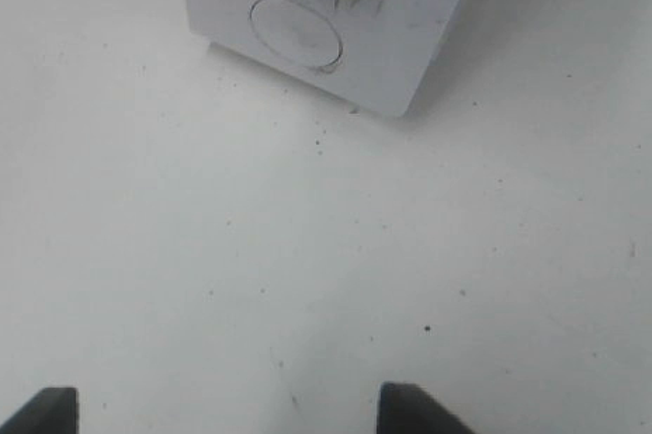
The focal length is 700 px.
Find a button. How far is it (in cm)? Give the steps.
Position in the image: (295, 33)
Opposite edges: (252, 7), (337, 58)
Size in the image = sqrt((337 - 252)**2 + (58 - 7)**2) = 99 px
Actual size ~ 3.4 cm
Distance from the camera = focal length * actual size / size in the image = 700 * 3.4 / 99 = 24.0 cm
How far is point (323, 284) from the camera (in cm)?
26.5
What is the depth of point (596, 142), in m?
0.280
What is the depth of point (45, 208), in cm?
27.5
